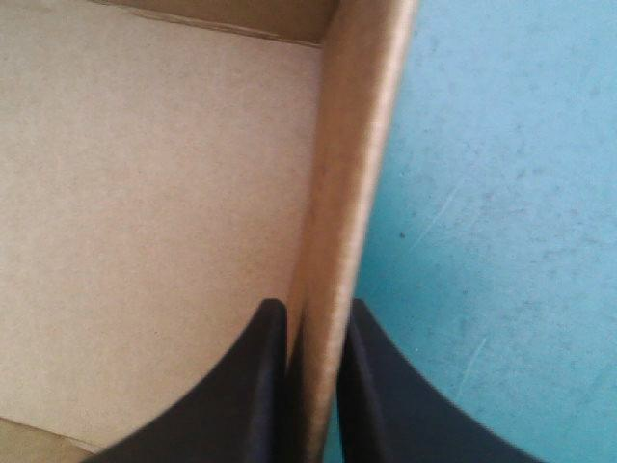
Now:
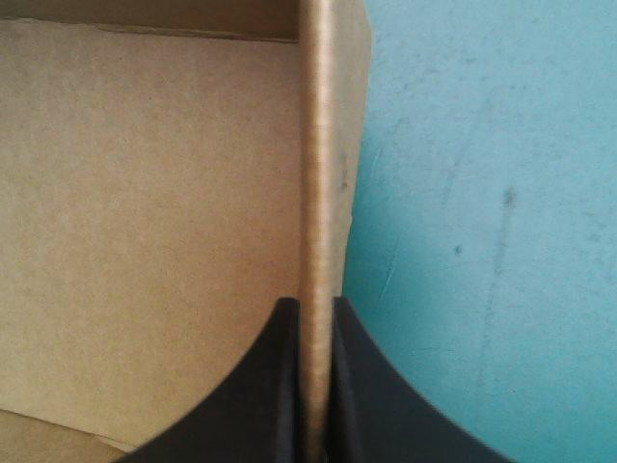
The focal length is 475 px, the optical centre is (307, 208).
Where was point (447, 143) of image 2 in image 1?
[587, 352]
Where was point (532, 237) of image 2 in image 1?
out of view
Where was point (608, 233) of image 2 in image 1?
out of view
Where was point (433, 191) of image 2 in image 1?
[550, 416]
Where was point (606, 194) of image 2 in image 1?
out of view
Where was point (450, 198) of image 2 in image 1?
[573, 431]
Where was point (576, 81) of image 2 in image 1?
out of view
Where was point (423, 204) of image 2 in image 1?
[532, 431]
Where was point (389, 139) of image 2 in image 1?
[501, 327]
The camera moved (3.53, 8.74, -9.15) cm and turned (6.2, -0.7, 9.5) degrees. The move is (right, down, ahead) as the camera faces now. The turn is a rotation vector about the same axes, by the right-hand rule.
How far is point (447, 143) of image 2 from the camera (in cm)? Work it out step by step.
Match in image 1: (587, 352)
Lens distortion: small
Without the rotation = (587, 352) rotated by (-6.2, 0.7, -9.5) degrees = (630, 360)
Shift in y = 360 − 143 = 217 px
Pixels from centre = 360 − 208 = 152 px
Depth = (focal length × move down − pixels from centre × move ahead) / shift = (475 × 8.74 − 152 × (-9.15)) / 217 = (4151.5 − (-1390.8)) / 217 = 5542.3 / 217 = 25.5 cm
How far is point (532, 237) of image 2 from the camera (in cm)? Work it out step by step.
Match in image 1: out of view, so can't triangulate
Depth by eye ≈ 24.9 cm
